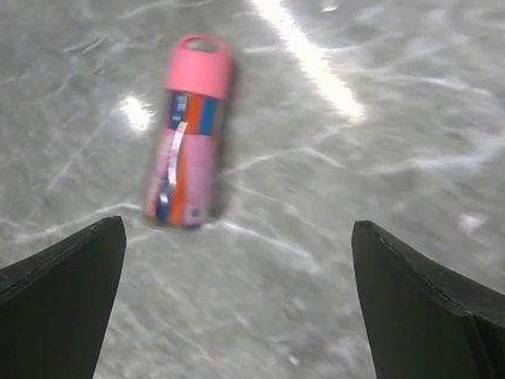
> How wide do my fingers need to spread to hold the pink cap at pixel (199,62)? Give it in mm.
Something like 42 mm.
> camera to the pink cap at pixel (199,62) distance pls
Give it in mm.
It's about 308 mm away.
